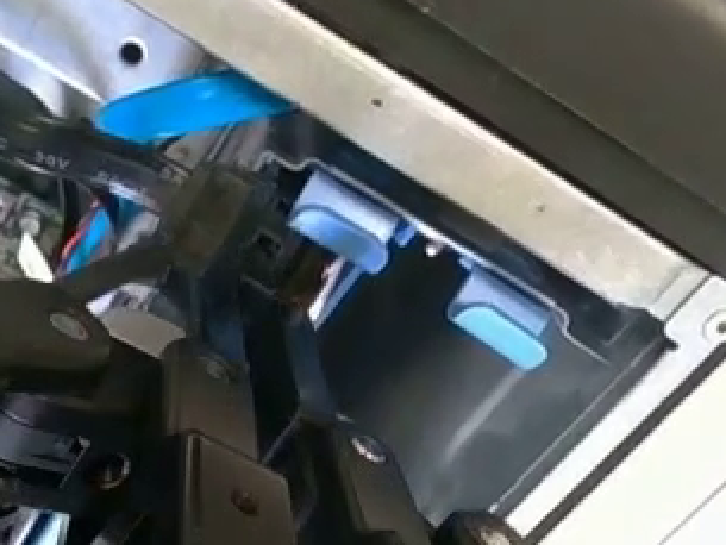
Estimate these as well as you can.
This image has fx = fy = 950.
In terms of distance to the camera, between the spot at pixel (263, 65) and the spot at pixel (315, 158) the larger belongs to the spot at pixel (315, 158).
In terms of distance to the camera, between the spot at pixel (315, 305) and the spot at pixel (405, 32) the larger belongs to the spot at pixel (315, 305).
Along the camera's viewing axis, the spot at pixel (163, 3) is 126 millimeters out.
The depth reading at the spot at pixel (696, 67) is 136 millimeters.
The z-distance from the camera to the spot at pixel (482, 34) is 130 millimeters.
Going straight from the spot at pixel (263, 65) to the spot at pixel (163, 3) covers 16 millimeters.
